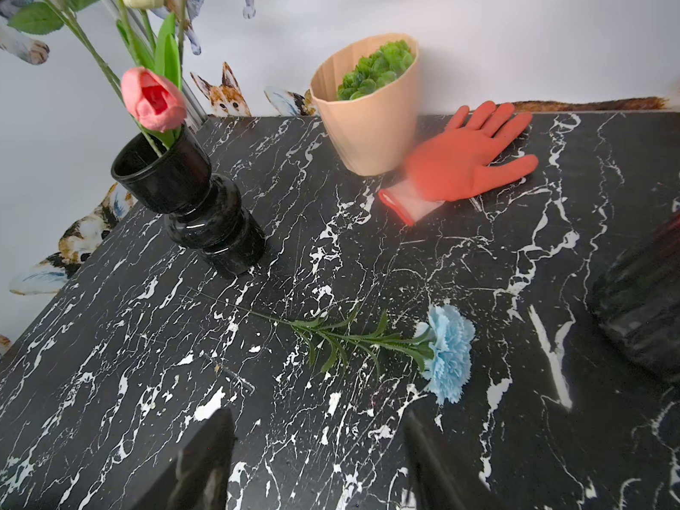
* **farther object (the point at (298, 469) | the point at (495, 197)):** The point at (495, 197)
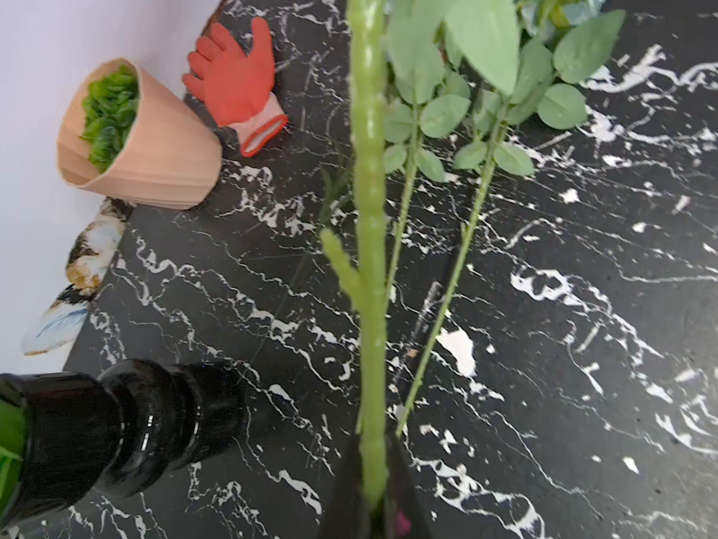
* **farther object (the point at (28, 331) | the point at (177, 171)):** The point at (28, 331)
